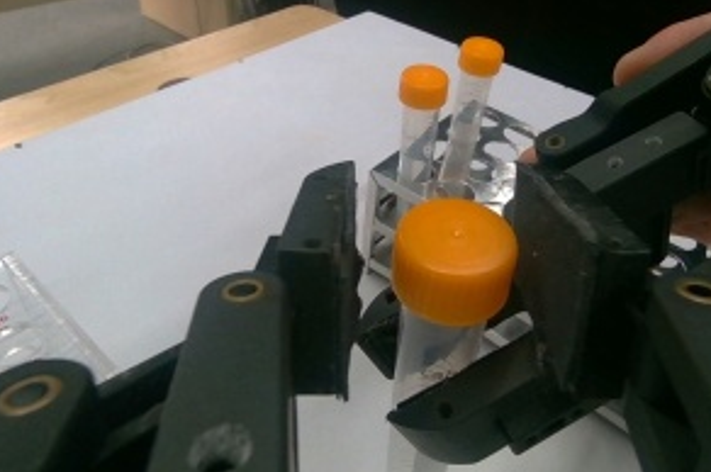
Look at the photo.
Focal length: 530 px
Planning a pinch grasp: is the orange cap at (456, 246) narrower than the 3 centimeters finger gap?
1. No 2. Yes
2
